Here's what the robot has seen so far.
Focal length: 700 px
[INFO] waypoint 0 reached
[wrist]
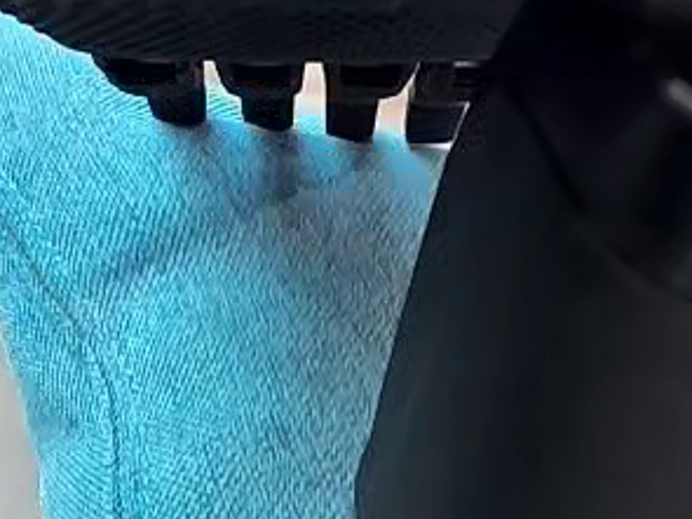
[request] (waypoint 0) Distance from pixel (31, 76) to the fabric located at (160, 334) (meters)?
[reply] 0.068 metres
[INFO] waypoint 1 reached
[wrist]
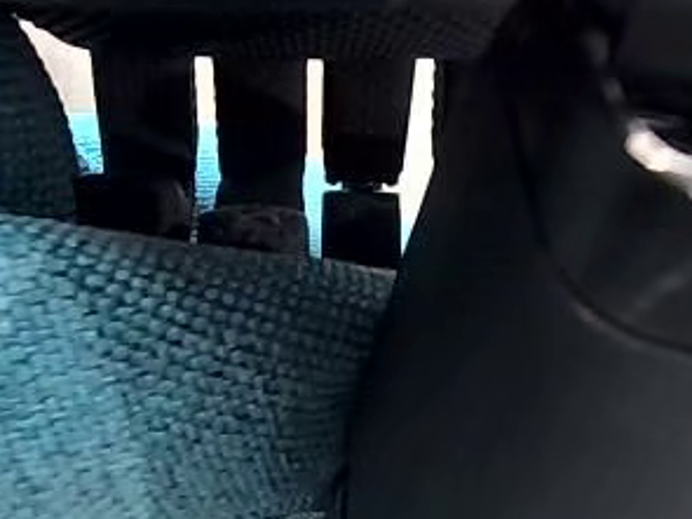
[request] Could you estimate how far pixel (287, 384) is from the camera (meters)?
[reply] 0.069 metres
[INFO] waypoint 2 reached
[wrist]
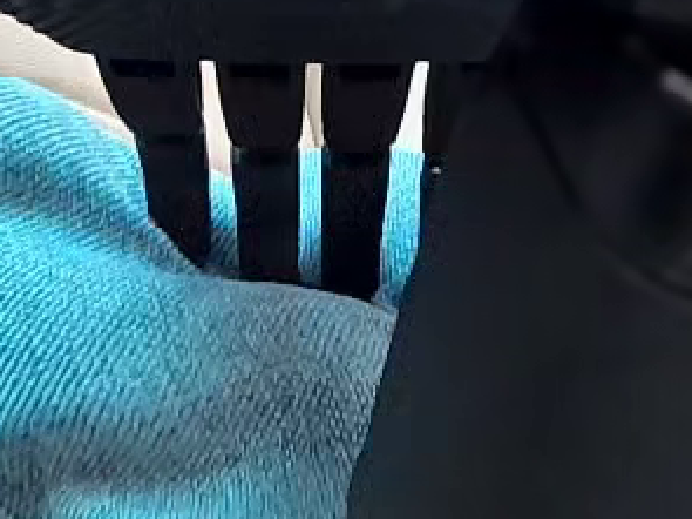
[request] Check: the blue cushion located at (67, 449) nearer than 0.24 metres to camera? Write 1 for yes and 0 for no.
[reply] 1
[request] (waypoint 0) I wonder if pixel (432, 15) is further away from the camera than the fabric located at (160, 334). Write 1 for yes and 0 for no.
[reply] 0
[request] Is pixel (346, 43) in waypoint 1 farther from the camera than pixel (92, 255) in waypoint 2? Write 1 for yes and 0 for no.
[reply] 0
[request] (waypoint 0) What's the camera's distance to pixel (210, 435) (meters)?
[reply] 0.133 metres
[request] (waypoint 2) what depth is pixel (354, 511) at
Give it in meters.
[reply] 0.081 metres
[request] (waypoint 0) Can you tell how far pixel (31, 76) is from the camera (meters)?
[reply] 0.155 metres
